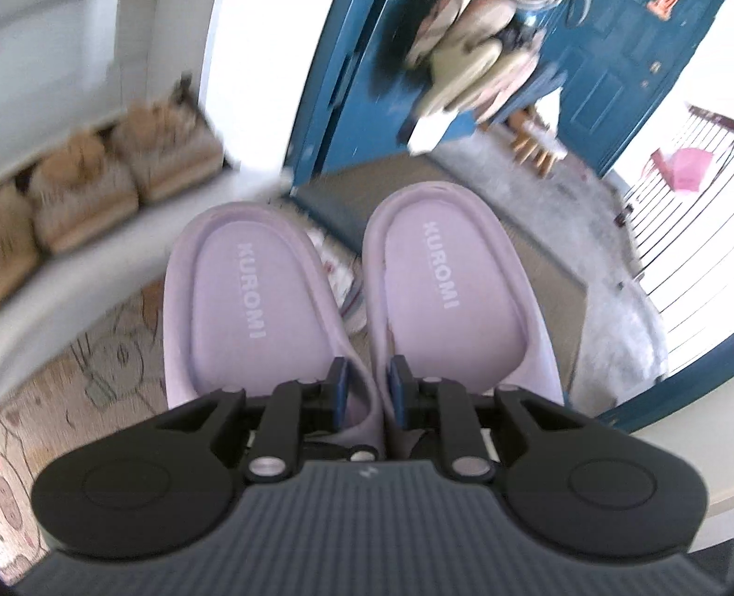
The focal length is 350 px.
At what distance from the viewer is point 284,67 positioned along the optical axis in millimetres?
454

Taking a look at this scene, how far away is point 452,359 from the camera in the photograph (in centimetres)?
15.4

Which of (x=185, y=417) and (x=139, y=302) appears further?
(x=139, y=302)

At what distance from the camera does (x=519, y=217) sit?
1139mm

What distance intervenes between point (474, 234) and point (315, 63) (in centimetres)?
50.5

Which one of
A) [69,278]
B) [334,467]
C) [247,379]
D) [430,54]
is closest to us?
[334,467]

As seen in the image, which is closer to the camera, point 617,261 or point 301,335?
point 301,335

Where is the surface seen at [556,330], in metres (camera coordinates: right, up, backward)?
(0.517, -0.092, -0.856)

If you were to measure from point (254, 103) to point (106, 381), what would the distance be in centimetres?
48.4

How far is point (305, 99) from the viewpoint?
55.0 cm

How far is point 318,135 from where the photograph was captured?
0.650m

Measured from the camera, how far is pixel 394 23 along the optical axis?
50.4 cm

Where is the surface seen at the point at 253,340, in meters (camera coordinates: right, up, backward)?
(-0.050, -0.019, -0.148)

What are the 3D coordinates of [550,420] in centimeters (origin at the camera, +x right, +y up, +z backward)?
(4.7, -3.2, -7.8)

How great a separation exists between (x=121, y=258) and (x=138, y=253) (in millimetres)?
29

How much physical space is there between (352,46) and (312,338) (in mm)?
573

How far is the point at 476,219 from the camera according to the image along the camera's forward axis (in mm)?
179

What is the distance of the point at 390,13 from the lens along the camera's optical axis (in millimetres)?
474

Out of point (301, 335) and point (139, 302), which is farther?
point (139, 302)

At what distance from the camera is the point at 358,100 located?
25.52 inches

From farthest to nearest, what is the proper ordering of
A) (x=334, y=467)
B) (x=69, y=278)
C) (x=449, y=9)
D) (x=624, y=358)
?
(x=624, y=358) → (x=449, y=9) → (x=69, y=278) → (x=334, y=467)

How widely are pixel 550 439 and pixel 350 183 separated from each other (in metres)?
0.902

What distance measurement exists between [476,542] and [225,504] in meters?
0.044
